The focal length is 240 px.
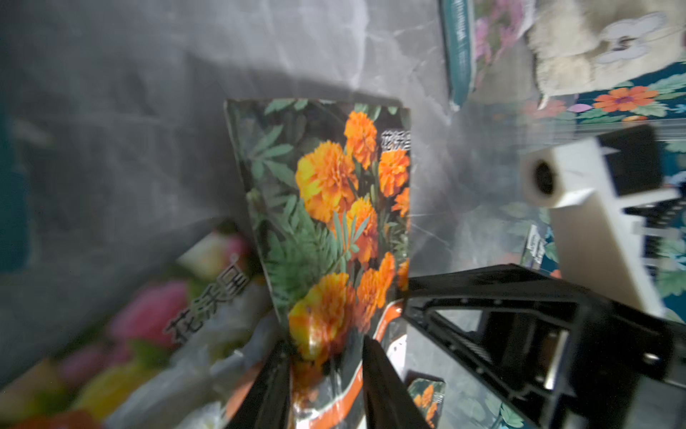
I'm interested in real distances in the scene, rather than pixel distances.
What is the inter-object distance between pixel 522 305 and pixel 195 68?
0.542 feet

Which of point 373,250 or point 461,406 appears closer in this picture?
point 373,250

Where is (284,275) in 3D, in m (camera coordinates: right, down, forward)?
(-0.016, 0.018, 0.079)

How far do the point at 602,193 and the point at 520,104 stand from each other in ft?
0.71

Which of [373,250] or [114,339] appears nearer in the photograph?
[114,339]

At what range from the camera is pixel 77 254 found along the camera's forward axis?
61 mm

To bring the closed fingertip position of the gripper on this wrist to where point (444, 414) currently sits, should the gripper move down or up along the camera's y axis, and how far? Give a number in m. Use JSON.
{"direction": "down", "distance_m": 0.175}

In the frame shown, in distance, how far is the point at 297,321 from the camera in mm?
83

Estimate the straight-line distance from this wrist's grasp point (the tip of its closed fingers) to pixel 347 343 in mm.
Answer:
8

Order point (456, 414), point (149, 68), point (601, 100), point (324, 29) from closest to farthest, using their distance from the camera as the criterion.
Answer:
point (149, 68) → point (324, 29) → point (456, 414) → point (601, 100)

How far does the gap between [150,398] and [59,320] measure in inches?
1.40

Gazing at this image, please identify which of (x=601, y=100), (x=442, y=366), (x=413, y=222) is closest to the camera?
(x=413, y=222)

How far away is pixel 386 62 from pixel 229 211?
103 millimetres

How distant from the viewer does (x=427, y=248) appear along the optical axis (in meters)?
0.18

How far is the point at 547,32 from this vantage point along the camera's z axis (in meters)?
0.24

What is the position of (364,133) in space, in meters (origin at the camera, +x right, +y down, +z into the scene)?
(0.013, -0.032, 0.099)

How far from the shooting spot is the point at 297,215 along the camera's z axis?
3.11 inches

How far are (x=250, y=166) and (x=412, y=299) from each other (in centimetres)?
11.4

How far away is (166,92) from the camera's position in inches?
2.64

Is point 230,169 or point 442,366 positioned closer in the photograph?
point 230,169

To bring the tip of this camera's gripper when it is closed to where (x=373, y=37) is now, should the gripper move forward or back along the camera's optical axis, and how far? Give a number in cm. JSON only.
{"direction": "forward", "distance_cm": 1.8}

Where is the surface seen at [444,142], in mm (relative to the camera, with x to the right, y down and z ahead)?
(82, -51, 175)

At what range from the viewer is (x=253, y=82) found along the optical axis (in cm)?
8.2

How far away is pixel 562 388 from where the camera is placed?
10.6 cm

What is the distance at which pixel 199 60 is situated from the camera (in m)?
0.07

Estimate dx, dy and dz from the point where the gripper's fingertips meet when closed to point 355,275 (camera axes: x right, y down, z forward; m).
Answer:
(0.010, -0.027, 0.006)

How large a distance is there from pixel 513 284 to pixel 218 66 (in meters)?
0.16
